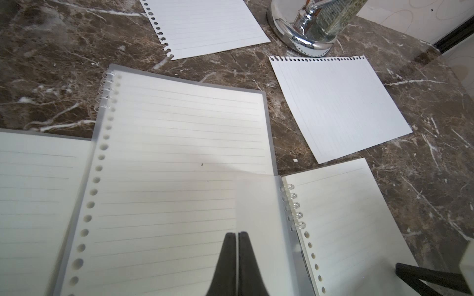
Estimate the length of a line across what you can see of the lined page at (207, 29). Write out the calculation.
Actual size ≈ 17.6 cm
Edge pixels: (154, 29), (262, 29)
Apparent size = 262 − 154 = 108 px
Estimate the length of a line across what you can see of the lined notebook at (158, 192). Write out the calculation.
Actual size ≈ 13.3 cm
Edge pixels: (88, 178), (235, 208)
Apparent size = √((235 − 88)² + (208 − 178)²) = 150 px
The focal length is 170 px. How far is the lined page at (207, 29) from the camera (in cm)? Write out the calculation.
Depth = focal length × actual size / apparent size = 170 × 17.6 / 108 = 27.7 cm
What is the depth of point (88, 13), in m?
0.21
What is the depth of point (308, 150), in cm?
22.8
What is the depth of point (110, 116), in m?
0.17
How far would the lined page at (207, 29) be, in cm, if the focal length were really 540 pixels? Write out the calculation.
Depth = focal length × actual size / apparent size = 540 × 17.6 / 108 = 88.0 cm
